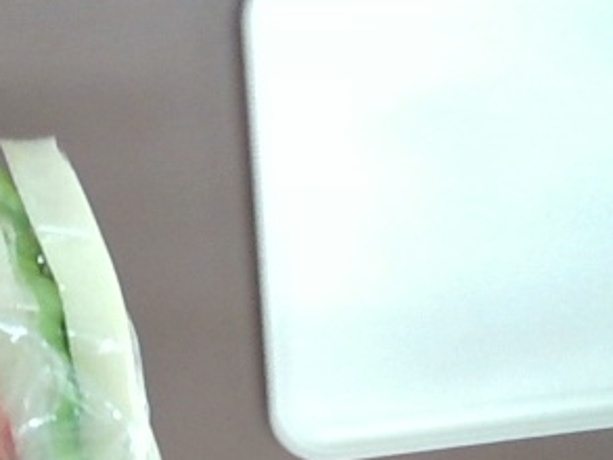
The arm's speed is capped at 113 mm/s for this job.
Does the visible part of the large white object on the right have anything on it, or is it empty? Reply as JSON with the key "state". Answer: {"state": "empty"}
Compute the depth of the cream tray at (538, 162) in camera coordinates. Measure in inches. Tell me briefly. Answer: 17.0 in.
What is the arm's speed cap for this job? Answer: 113 mm/s
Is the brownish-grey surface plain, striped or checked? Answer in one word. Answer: Plain
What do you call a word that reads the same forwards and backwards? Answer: A palindrome
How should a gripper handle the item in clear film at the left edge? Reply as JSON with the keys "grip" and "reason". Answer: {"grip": "gentle", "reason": "it looks soft and could be crushed"}
